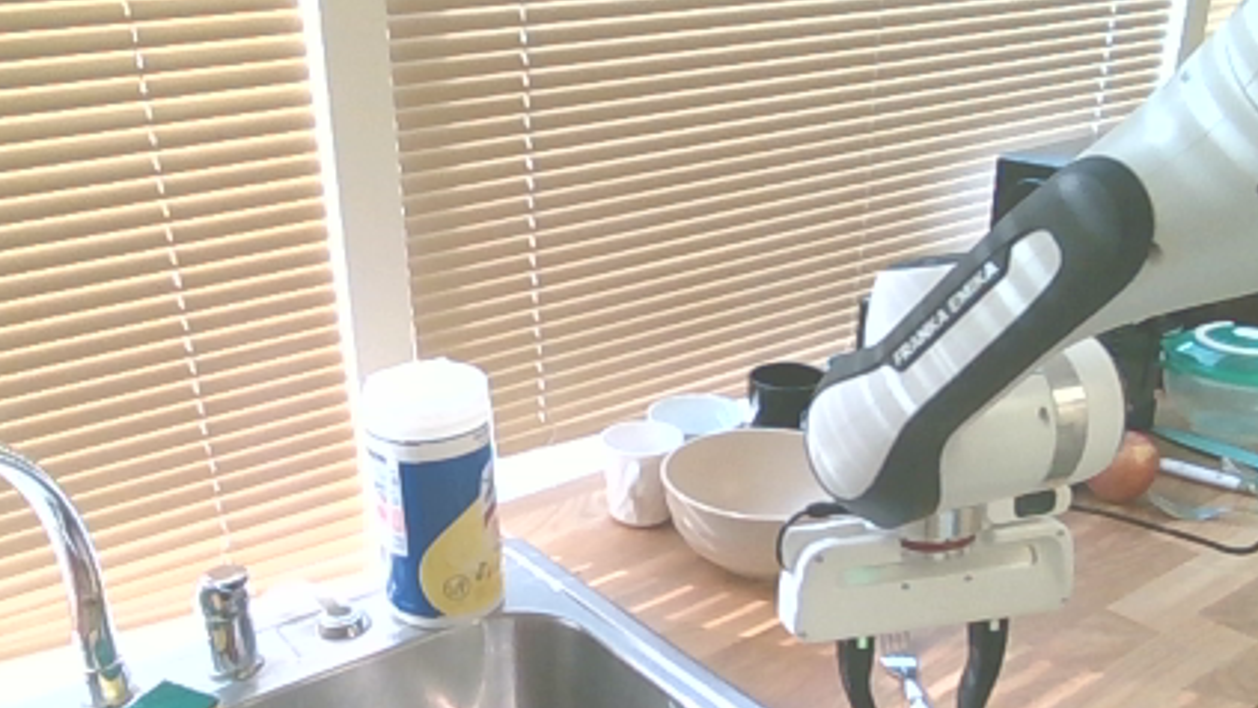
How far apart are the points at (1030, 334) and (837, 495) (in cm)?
15.7
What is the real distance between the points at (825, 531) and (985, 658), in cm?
15.7
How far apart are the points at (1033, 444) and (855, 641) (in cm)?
22.5
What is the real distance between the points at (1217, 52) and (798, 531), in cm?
39.5
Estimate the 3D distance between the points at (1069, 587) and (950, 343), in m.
0.325
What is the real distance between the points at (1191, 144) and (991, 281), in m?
0.096
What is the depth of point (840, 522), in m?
0.785
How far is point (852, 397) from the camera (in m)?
0.629
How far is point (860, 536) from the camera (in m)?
0.776
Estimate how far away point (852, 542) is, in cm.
77.5
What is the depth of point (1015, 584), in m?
0.795
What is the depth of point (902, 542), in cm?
77.6
